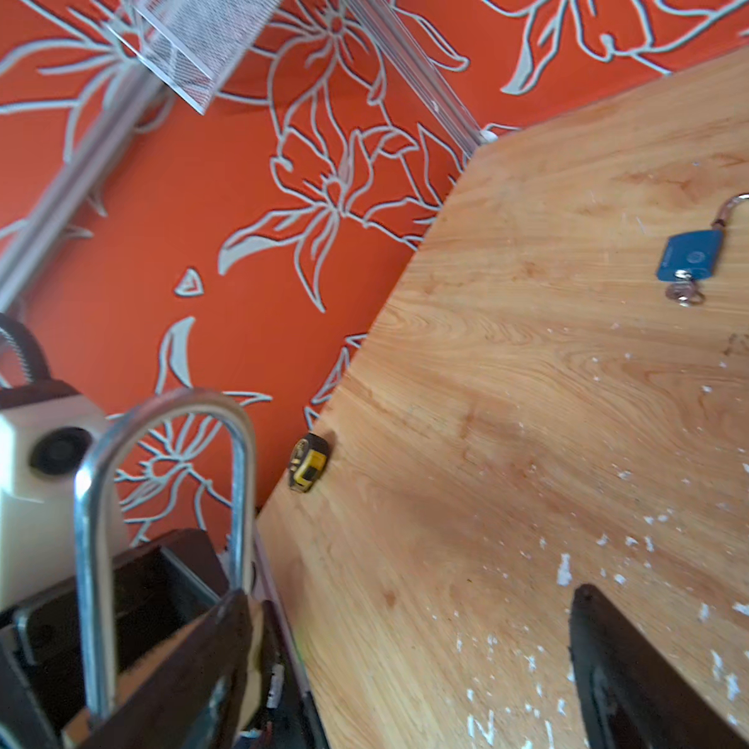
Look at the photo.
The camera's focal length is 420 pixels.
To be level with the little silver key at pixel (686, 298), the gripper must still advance 24.3 cm.
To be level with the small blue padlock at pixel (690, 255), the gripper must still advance 26.1 cm.
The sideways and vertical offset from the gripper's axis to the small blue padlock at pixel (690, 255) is 21.7 cm to the right and 1.2 cm up.
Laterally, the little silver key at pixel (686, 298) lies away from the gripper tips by 21.1 cm to the right.
